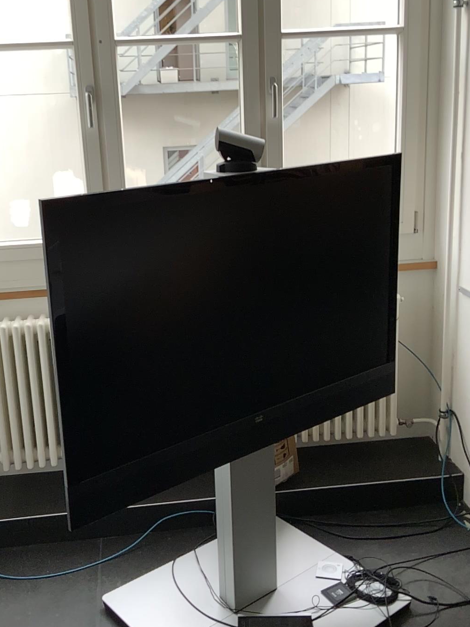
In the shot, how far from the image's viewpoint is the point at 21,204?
2806 mm

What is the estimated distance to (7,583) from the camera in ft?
8.45

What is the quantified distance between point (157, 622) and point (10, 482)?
92 cm

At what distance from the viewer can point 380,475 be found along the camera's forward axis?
3.03 meters

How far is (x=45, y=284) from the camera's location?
1720mm

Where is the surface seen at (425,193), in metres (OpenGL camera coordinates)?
(0.77, 0.49, -3.02)

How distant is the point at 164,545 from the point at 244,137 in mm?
1510

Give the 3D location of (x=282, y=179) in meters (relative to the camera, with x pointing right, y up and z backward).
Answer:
(0.14, 0.39, -2.14)

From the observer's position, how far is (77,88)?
2.67 meters

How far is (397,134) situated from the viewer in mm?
2991

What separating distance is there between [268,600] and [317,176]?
135cm

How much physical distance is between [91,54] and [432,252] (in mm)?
1549

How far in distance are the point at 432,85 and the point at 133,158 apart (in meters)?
1.20

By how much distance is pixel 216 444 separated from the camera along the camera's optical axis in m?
2.16

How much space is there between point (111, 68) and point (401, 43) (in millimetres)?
1133

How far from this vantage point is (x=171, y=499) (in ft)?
9.57

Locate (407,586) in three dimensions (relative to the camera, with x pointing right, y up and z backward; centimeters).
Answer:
(56, -89, -251)

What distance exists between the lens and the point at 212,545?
2705mm
